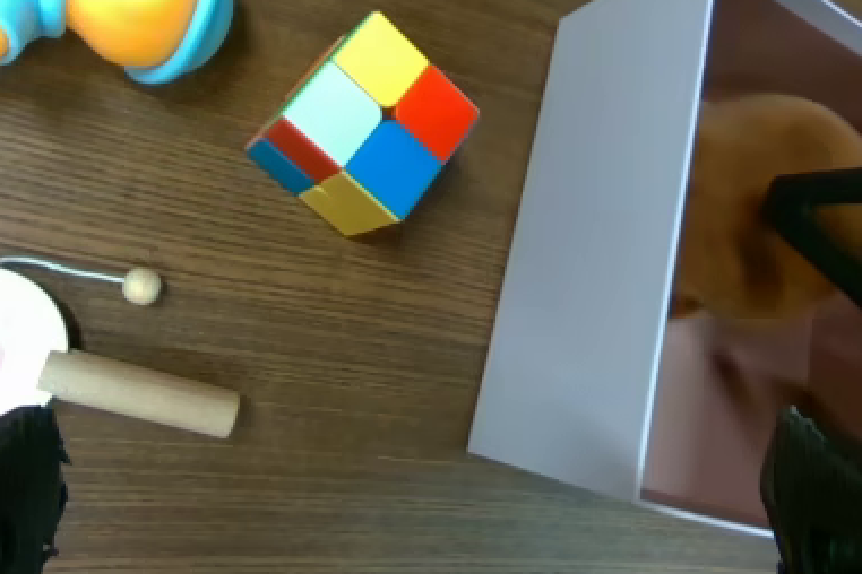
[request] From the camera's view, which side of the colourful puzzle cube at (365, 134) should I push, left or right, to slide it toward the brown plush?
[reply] Left.
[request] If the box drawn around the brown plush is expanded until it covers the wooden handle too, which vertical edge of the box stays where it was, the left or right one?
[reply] Right.
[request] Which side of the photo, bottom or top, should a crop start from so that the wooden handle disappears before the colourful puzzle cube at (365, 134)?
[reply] Bottom.
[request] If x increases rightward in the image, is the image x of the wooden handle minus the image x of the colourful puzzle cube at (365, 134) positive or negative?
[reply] Negative.
